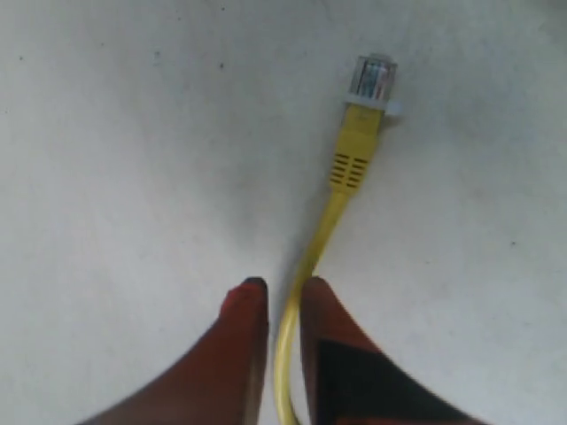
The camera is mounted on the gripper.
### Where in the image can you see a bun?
I can't see the bun here.

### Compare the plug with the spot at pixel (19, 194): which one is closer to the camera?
The plug

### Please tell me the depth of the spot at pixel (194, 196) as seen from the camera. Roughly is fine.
15 cm

